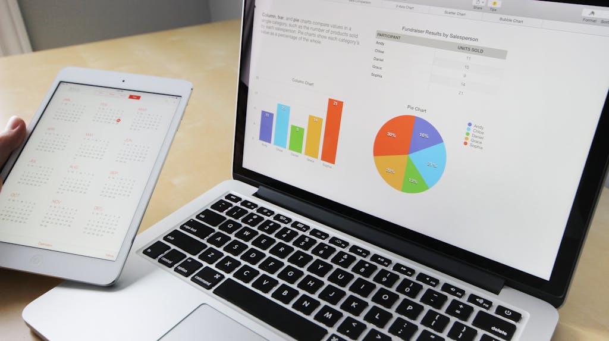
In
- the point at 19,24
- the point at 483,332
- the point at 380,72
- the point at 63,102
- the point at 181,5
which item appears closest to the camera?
the point at 483,332

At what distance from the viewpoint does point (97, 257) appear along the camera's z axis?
0.48 m

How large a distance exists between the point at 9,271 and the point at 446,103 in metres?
0.51

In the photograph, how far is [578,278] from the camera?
20.5 inches

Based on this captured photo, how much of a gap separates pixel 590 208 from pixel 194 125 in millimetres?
654

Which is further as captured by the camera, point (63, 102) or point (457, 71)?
point (63, 102)

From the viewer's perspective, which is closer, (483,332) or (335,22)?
(483,332)

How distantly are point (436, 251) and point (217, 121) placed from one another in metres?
0.52

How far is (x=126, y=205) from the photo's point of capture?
1.69ft

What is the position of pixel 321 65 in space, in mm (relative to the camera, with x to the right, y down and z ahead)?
(20, -123, 539)

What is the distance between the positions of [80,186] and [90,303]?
0.14 m

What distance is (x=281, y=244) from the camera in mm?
519

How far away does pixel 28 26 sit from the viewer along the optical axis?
73.5 inches

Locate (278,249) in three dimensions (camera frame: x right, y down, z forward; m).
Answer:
(-0.03, 0.09, 0.51)

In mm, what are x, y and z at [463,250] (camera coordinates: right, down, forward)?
(164, 82, 476)

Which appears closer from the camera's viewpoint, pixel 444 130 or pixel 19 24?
pixel 444 130

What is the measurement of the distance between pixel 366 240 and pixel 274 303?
141 mm

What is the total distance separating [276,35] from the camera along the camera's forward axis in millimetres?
571

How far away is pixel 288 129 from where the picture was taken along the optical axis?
0.57 m

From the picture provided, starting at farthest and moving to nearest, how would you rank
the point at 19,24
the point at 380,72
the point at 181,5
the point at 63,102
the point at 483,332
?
the point at 181,5 → the point at 19,24 → the point at 63,102 → the point at 380,72 → the point at 483,332

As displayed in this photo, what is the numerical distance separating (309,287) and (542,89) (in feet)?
0.93

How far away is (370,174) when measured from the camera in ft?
1.71

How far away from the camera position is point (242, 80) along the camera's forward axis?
61cm
